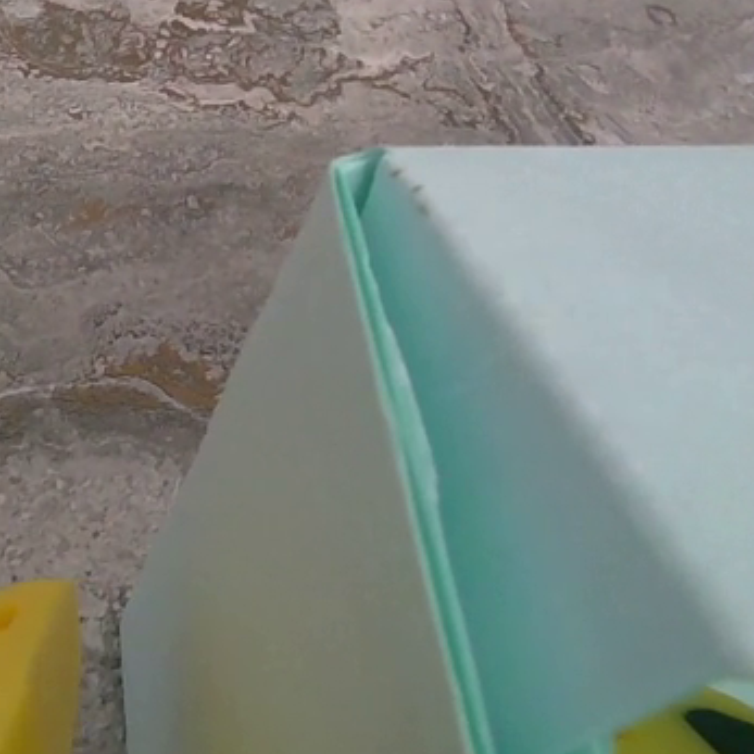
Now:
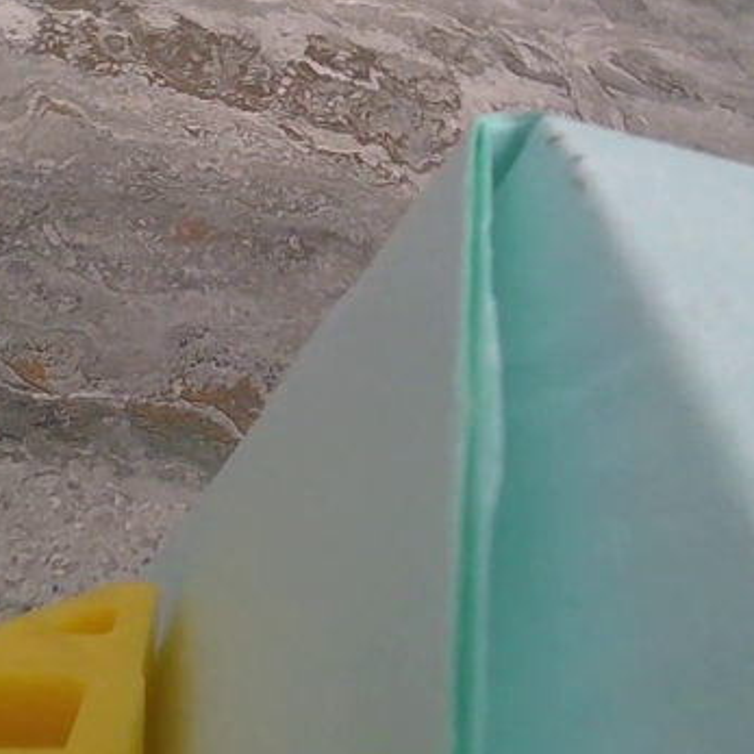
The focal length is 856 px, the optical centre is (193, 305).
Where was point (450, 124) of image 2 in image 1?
[332, 51]
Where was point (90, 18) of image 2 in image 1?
out of view
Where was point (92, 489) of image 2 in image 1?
[33, 480]
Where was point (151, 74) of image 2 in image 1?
[24, 67]
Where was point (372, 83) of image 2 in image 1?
[248, 27]
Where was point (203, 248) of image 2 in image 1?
[103, 228]
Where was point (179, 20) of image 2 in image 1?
[44, 6]
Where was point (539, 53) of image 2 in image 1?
out of view
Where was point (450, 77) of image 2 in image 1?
[326, 3]
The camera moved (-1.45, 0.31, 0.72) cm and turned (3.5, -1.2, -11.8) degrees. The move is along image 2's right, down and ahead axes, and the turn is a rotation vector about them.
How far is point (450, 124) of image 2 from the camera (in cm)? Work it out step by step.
In image 1: (332, 51)
Lens distortion: small
Without the rotation = (332, 51) rotated by (-3.5, 1.2, 11.8) degrees = (391, 141)
Parallax in x = 391 - 450 = -59 px
Pixels from centre = 391 - 193 = 198 px
Depth = (focal length * move right - pixels from centre * move ahead) / parallax = (856 * (-1.45) - 198 * 0.72) / (-59) = (-1241.2 - 142.56) / (-59) = -1383.76 / (-59) = 23.5 cm
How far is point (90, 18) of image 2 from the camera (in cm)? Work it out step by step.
In image 1: out of view, so can't triangulate
Depth by eye ~ 19.8 cm
